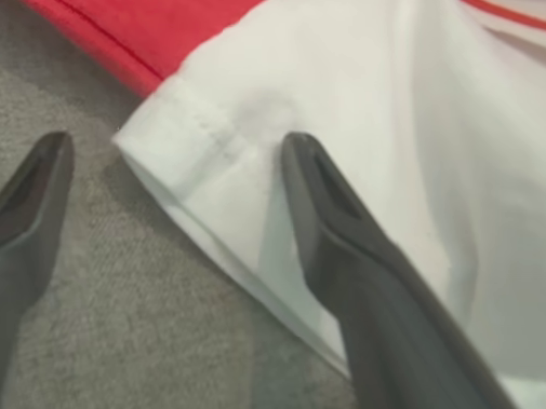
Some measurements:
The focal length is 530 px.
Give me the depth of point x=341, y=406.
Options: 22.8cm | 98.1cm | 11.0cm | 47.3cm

11.0cm

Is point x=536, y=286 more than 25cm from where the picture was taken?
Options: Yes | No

No

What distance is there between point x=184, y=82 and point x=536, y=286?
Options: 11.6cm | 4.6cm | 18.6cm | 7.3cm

7.3cm

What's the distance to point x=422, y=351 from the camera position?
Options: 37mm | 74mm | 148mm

74mm

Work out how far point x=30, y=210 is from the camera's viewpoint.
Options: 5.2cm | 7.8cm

7.8cm

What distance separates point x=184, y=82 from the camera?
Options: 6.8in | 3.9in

3.9in

